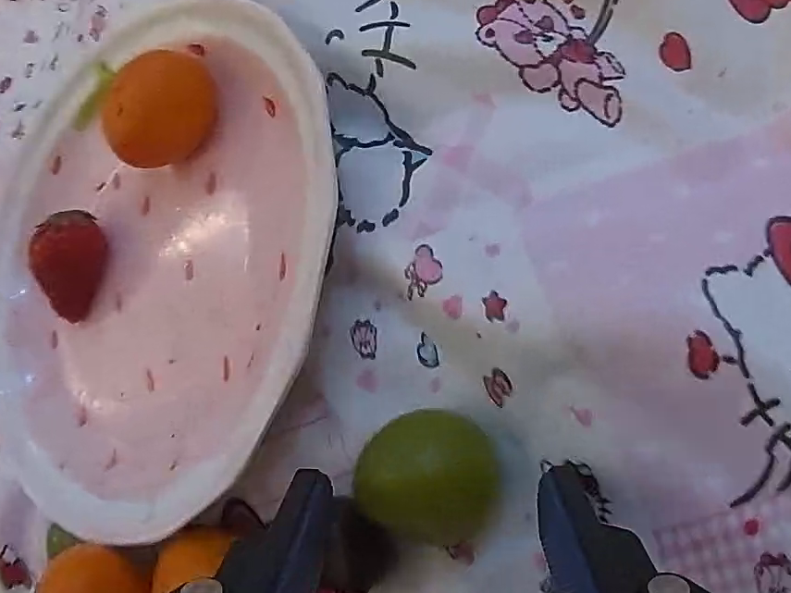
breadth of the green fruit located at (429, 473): 31 millimetres
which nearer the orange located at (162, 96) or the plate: the orange
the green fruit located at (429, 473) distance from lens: 119 millimetres
